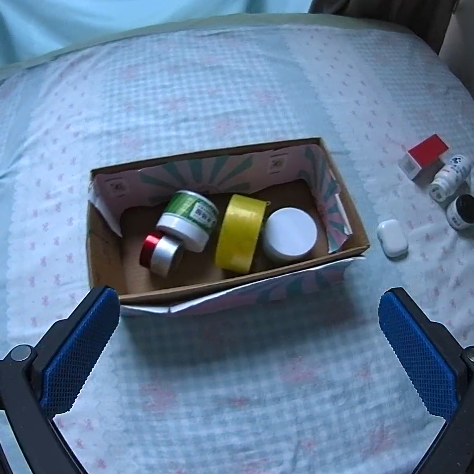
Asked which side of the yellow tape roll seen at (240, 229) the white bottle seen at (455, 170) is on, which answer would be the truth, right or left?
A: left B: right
B: right
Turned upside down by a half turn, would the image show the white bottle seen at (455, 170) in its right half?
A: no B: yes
A: no
